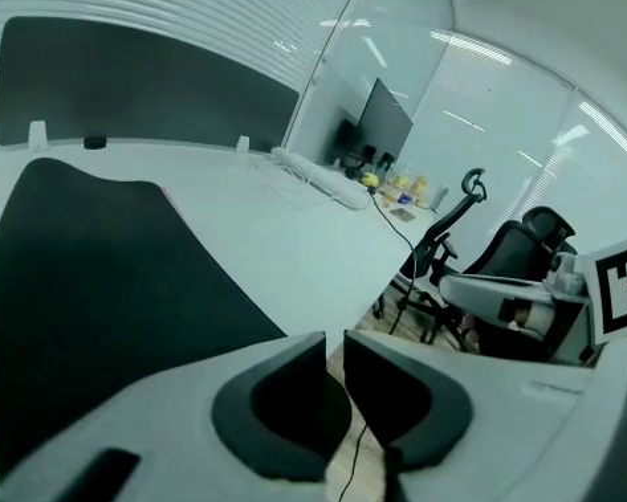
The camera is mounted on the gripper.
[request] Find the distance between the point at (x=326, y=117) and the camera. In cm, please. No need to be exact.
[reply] 77 cm
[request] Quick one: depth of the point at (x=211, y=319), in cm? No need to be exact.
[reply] 15 cm
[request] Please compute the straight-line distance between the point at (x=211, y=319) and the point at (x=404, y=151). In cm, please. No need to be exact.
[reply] 183 cm
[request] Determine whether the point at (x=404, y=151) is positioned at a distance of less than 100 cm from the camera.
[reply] No
